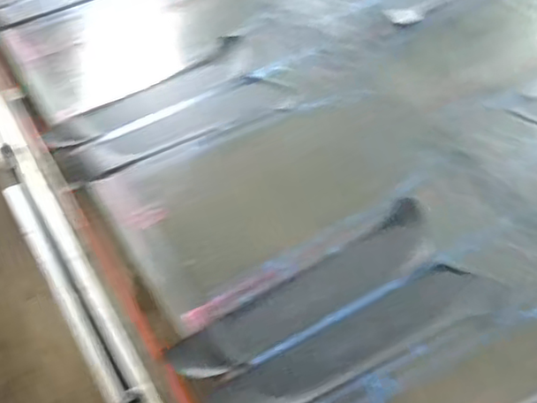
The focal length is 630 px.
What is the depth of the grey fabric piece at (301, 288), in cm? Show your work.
Edges: (183, 376), (425, 219)
Actual size ≈ 38.4 cm
Apparent size = √((425 - 183)² + (376 - 219)²) = 288 px
Depth = focal length × actual size / apparent size = 630 × 38.4 / 288 = 84.0 cm
